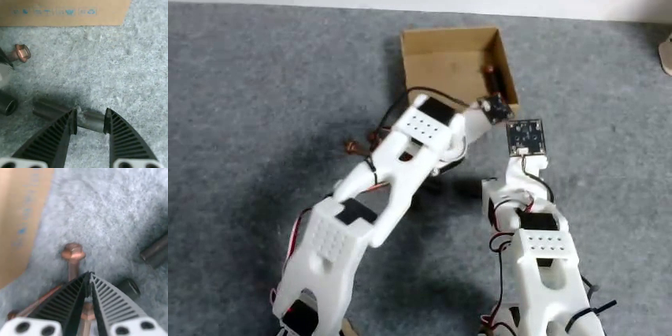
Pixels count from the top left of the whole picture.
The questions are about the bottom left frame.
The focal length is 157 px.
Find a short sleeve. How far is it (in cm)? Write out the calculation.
Location: (129, 288)
Edge pixels: (121, 280), (139, 294)
Span in the image = sqrt((139 - 121)^2 + (294 - 280)^2) = 23 px
Real span: about 1.8 cm
Distance = focal length * real span / span in the image = 157 * 1.8 / 23 = 12.3 cm
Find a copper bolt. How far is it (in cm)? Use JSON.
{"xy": [73, 253], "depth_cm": 12.3}
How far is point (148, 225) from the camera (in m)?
0.122
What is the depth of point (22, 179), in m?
0.091
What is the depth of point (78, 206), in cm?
12.4
